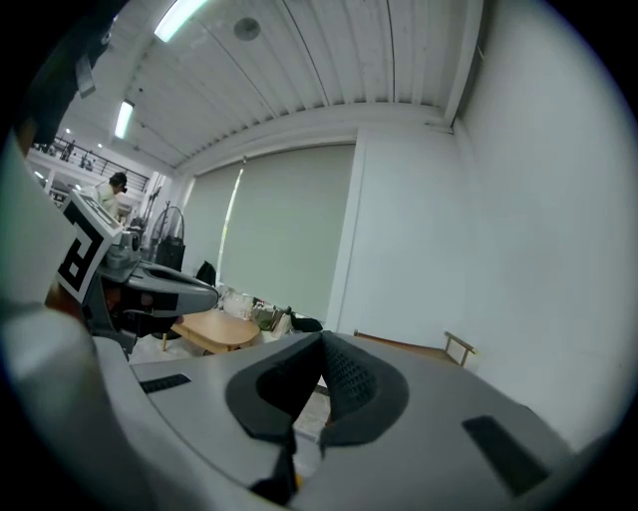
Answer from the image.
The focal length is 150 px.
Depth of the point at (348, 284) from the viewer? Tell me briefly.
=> Seen from the camera, the point at (348, 284) lies at a depth of 129.6 cm.
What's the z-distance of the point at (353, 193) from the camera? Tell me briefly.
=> The distance from the camera to the point at (353, 193) is 136.4 cm.
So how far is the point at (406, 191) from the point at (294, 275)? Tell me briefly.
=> The distance of the point at (406, 191) from the point at (294, 275) is about 133.8 cm.
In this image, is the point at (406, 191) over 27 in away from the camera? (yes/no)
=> Yes.
